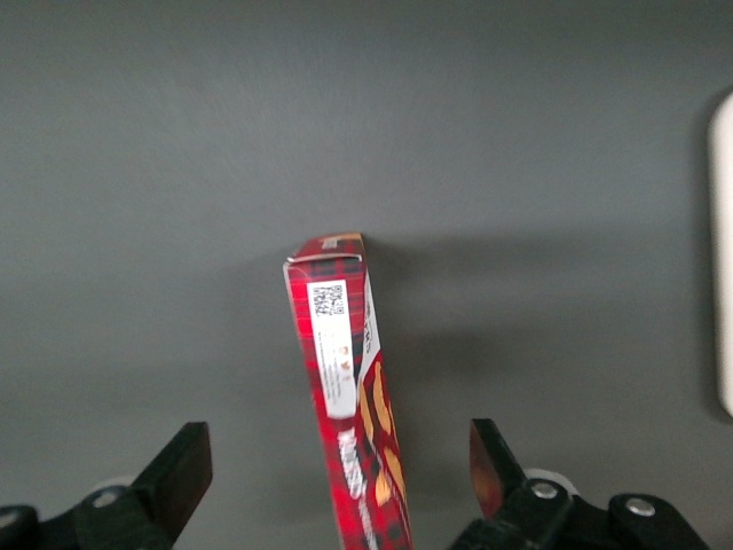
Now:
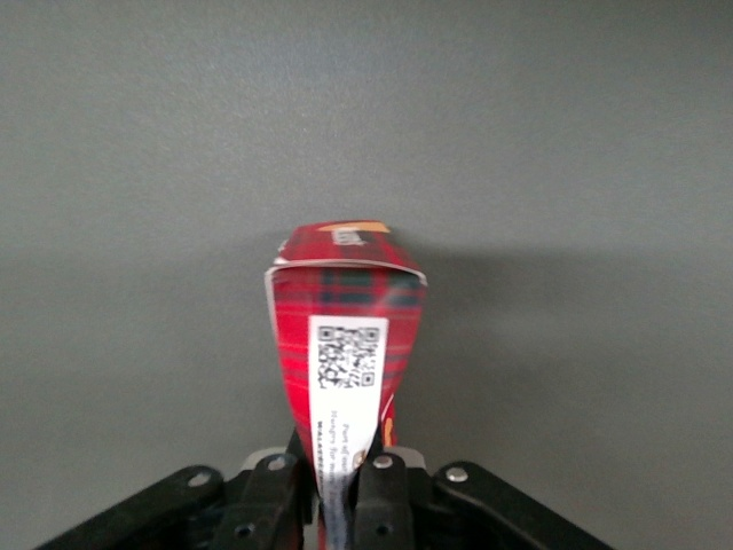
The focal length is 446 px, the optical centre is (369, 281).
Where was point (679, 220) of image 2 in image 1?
[599, 194]
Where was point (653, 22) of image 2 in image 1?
[564, 60]
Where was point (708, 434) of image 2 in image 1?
[635, 344]
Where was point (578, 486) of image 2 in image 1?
[547, 390]
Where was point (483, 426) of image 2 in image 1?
[475, 353]
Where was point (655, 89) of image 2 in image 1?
[572, 105]
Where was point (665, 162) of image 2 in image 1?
[584, 154]
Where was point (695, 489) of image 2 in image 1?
[630, 385]
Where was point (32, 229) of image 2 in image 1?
[150, 243]
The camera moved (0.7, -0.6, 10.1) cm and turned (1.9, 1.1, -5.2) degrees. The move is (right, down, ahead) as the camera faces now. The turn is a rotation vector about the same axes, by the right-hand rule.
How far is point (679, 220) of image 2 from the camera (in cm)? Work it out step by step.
Same point in image 1: (599, 194)
Lens distortion: small
With the camera's turn undone = (599, 194) rotated by (-1.9, -1.1, 5.2) degrees = (593, 230)
Parallax in x = 593 - 679 = -86 px
Pixels from centre = 593 - 369 = 224 px
Depth = (focal length * move right - pixels from centre * move ahead) / parallax = (446 * 0.7 - 224 * 10.1) / (-86) = (312.2 - 2262.4) / (-86) = -1950.2 / (-86) = 22.7 cm
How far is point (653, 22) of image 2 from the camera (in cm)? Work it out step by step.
Same point in image 1: (564, 60)
Lens distortion: small
With the camera's turn undone = (564, 60) rotated by (-1.9, -1.1, 5.2) degrees = (569, 98)
Parallax in x = 569 - 653 = -84 px
Pixels from centre = 569 - 369 = 200 px
Depth = (focal length * move right - pixels from centre * move ahead) / parallax = (446 * 0.7 - 200 * 10.1) / (-84) = (312.2 - 2020) / (-84) = -1707.8 / (-84) = 20.3 cm
